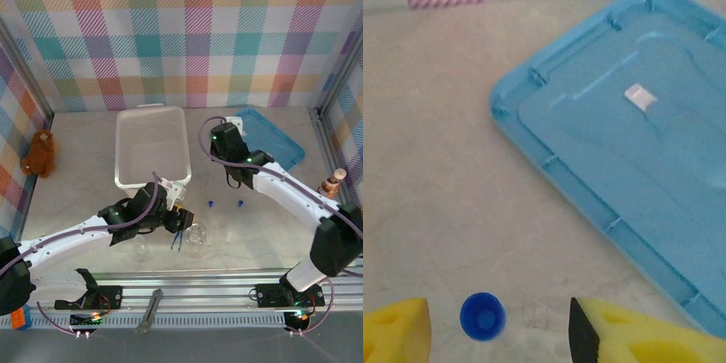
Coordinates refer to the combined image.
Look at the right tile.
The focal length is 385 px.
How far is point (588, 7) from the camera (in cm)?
42.1
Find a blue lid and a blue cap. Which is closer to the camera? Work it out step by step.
Blue lid: at (674, 162), depth ≈ 32.1 cm
Blue cap: at (481, 314), depth ≈ 13.0 cm
Comparison: 13.0 < 32.1
Closer to the camera: blue cap
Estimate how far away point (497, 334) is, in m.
0.129
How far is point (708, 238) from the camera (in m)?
0.290
